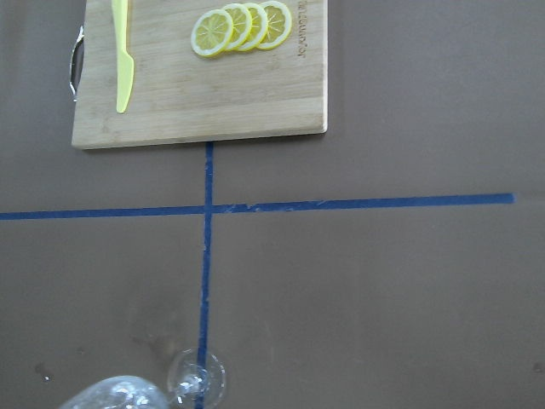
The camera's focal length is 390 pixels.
Operator: Need depth of the spot at <135, 157> from the camera.
A. 984 mm
B. 504 mm
Robot: B. 504 mm
Operator: From this vantage point, how far off is the spot at <123, 173>?
A. 1688 mm
B. 276 mm
C. 924 mm
D. 505 mm
Robot: D. 505 mm
Operator: How far off is the spot at <247, 128> from whoever took this picture?
A. 260 mm
B. 452 mm
C. 150 mm
Robot: B. 452 mm
Operator: From the viewpoint of this shot, is the spot at <347, 198> under 700 mm away?
A. Yes
B. No
Robot: A. Yes
